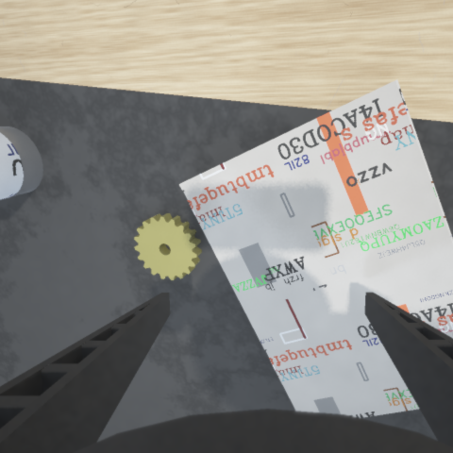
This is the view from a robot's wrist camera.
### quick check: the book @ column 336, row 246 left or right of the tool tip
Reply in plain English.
Aligning the TCP with the book @ column 336, row 246 requires a shift to the right.

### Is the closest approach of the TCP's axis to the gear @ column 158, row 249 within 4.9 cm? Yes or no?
No.

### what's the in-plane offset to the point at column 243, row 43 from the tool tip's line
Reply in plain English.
For the TCP to aim directly at the point at column 243, row 43, the required in-plane correction is 1.2 cm to the left and 12.9 cm up.

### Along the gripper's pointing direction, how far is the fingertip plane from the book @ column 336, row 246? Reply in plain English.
Looking down the gripper's axis, the fingertips are behind the book @ column 336, row 246 by 2.8 cm.

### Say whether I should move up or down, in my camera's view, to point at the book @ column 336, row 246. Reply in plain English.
Going by the hand-eye camera, the hand must shift toward the book @ column 336, row 246 up.

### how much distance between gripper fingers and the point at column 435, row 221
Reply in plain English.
Distance from the fingertips to the point at column 435, row 221: 9.5 cm.

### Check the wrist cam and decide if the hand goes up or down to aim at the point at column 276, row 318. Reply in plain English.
To point straight at the point at column 276, row 318, the robot's hand shifts in its camera picture down.

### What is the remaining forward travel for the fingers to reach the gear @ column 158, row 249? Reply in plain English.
The approach-axis offset between the TCP and the gear @ column 158, row 249 is 5.8 cm.

